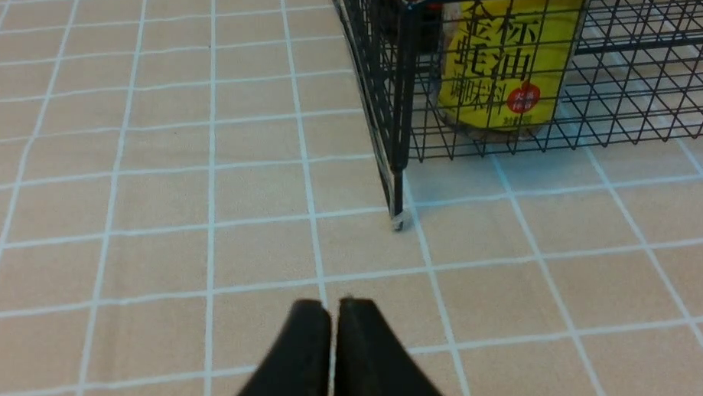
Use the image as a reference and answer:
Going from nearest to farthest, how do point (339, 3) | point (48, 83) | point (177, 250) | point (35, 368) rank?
point (35, 368), point (177, 250), point (48, 83), point (339, 3)

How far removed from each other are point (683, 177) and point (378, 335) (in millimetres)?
305

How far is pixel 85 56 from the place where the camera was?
430mm

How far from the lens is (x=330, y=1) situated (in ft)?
1.585

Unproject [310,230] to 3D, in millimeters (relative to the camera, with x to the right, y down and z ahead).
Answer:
(-19, 15, 324)

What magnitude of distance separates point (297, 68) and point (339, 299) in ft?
0.589

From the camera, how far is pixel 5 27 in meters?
0.454

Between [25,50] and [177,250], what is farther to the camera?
[25,50]

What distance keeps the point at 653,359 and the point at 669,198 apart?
0.325 ft

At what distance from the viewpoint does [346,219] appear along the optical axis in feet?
1.084

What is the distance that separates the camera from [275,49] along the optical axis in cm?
43.9

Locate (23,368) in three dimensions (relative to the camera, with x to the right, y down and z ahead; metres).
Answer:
(-0.128, 0.067, 0.268)

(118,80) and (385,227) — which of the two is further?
(118,80)

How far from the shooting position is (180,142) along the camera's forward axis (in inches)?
14.56

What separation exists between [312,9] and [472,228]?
22.3 cm

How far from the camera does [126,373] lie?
0.267 m

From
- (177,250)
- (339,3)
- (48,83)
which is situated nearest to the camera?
(177,250)

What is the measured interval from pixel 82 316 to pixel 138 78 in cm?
17.6

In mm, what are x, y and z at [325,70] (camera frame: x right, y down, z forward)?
(-16, -78, 422)

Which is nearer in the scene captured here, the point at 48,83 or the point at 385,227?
the point at 385,227

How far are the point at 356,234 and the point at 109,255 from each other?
113 mm

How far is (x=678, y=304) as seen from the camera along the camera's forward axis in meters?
0.298

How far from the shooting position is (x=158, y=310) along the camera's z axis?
0.949 feet
